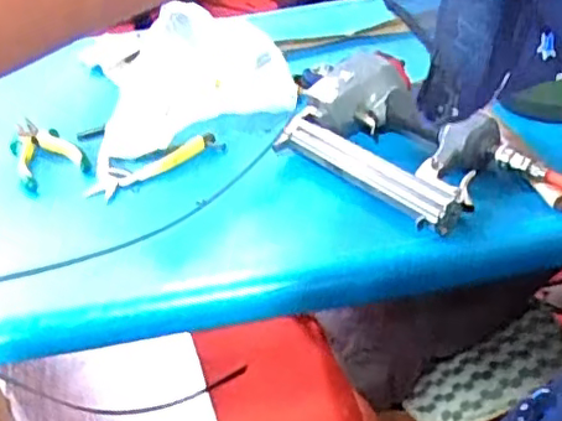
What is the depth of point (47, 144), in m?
0.764
